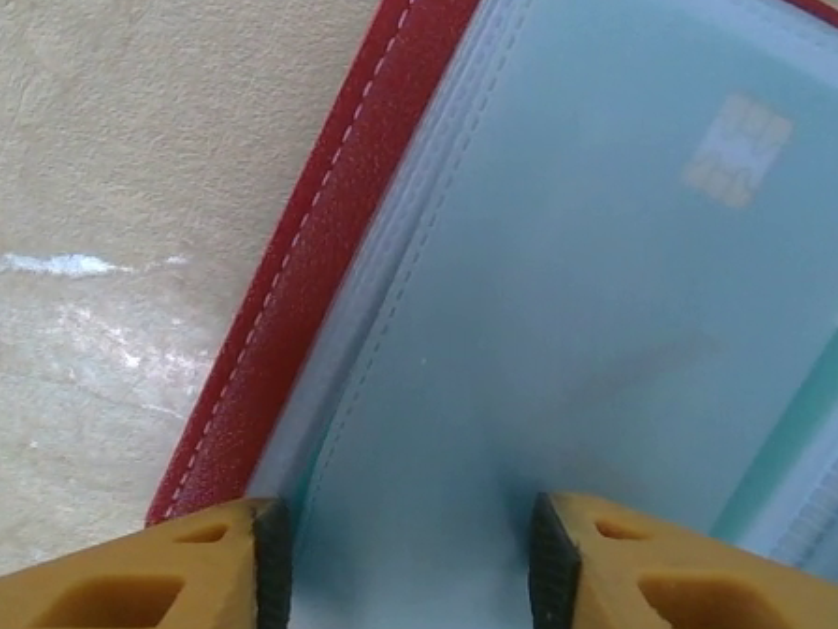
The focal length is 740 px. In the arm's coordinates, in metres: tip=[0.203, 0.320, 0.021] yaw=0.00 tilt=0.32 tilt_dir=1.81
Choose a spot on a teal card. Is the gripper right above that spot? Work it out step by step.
Teal card: pixel (693, 249)
Where the gripper would land: (413, 523)
Offset right in the image ≈ 0.033 m
Offset up in the image ≈ 0.037 m
Image right, in the arm's axes = (cos(yaw), sin(yaw)) = (cos(0.00), sin(0.00)) = (1.000, 0.000)
Image up, in the arm's axes = (-sin(yaw), cos(yaw)) = (0.000, 1.000)
Move = offset right * image right + offset up * image up = 0.033 * (1.000, 0.000) + 0.037 * (0.000, 1.000) = (0.033, 0.037) m
Goal = tip + move = (0.203, 0.320) + (0.033, 0.037) = (0.236, 0.357) m
Distance to move = sqrt(0.033^2 + 0.037^2) = 0.050 m
Lined up (within 0.02 m)? 0.050 >= 0.02, so no
